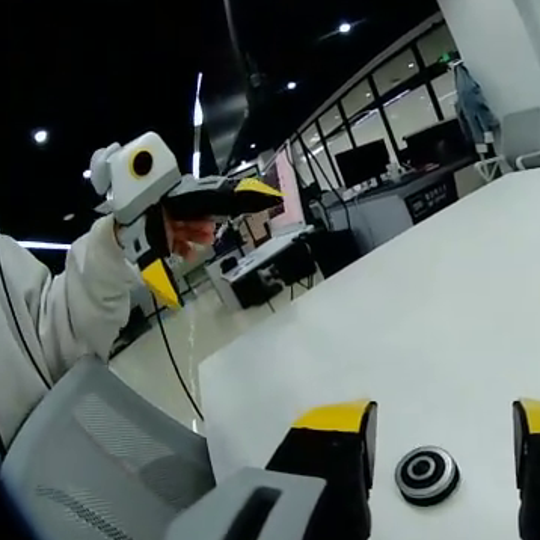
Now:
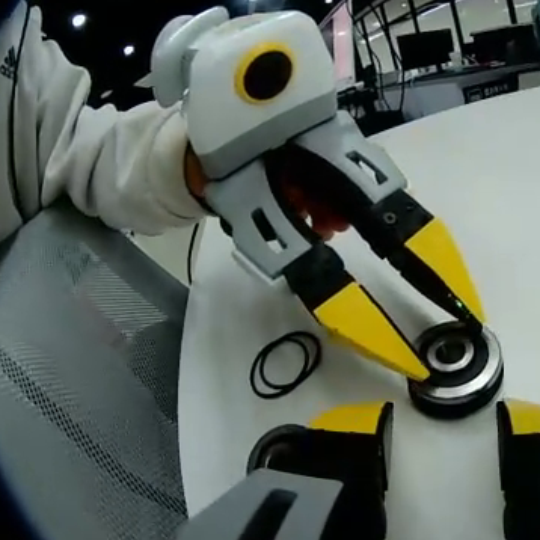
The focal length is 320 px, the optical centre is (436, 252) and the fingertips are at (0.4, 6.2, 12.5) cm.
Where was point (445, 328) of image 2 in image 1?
[415, 452]
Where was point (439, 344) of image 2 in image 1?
[414, 463]
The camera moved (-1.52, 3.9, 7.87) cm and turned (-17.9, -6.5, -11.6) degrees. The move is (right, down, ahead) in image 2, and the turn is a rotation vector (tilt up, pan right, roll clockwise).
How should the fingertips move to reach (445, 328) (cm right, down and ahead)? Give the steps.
Same point in image 1: (415, 452)
Lens distortion: too large to triangulate
Estimated depth ~ 13.8 cm
Right of the camera = (x - centre x) * depth / focal length = (445 - 436) * 13.8 / 320 = 0.4 cm
Down from the camera = (y - centre y) * depth / focal length = (328 - 252) * 13.8 / 320 = 3.3 cm
From the fingertips = (right, down, depth) - fingertips = (0.4, 3.3, 13.8) - (0.4, 6.2, 12.5) = (0.0, -2.9, 1.3) cm
Between the fingers? no
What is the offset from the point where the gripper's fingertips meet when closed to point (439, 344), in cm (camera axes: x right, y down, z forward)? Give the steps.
Same point in image 1: (414, 463)
Lens distortion: too large to triangulate
Estimated depth ~ 13.2 cm
Right of the camera = (x - centre x) * depth / focal length = (439 - 436) * 13.2 / 320 = 0.1 cm
Down from the camera = (y - centre y) * depth / focal length = (344 - 252) * 13.2 / 320 = 3.8 cm
From the fingertips = (right, down, depth) - fingertips = (0.1, 3.8, 13.2) - (0.4, 6.2, 12.5) = (-0.3, -2.4, 0.7) cm
Between the fingers? no
